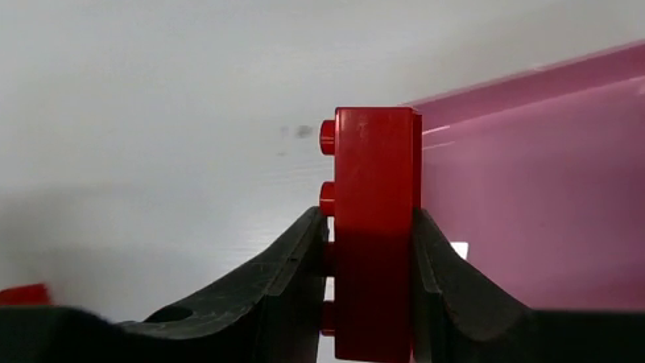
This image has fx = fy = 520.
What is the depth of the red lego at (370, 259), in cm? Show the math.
True span: about 6.3 cm
Edges: (370, 107), (370, 362)
Span in pixels = 362 - 107 = 255 px
Distance from the camera = focal length * true span / span in pixels = 520 * 6.3 / 255 = 12.8 cm
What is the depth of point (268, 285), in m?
0.089
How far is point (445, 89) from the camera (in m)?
0.318
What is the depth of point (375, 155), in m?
0.127
